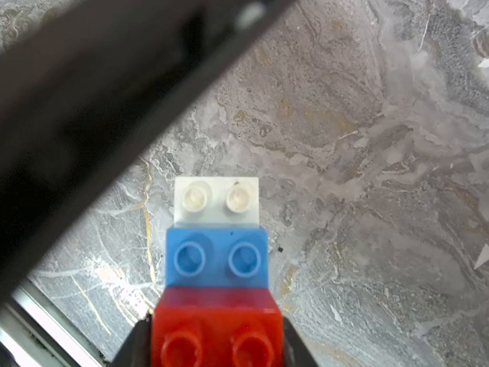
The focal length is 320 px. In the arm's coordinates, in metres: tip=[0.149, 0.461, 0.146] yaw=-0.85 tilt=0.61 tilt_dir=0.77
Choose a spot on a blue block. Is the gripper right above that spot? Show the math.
Blue block: at (217, 257)
Going straight down, the gripper lands at: (216, 336)
Error right in the picture ≈ 0.000 m
Error up in the picture ≈ 0.023 m
Picture right, in the arm's axes = (cos(yaw), sin(yaw)) = (cos(-0.85), sin(-0.85)) = (0.660, -0.751)
Picture up, in the arm's axes = (-sin(yaw), cos(yaw)) = (0.751, 0.660)
Move = error right × picture right + error up × picture up = 0.000 × (0.660, -0.751) + 0.023 × (0.751, 0.660) = (0.017, 0.015) m
Target = tip + move = (0.149, 0.461) + (0.017, 0.015) = (0.166, 0.476) m
Distance to move = √(0.017² + 0.015²) = 0.023 m
Lined up (within 0.02 m)? 0.023 ≥ 0.02, so no
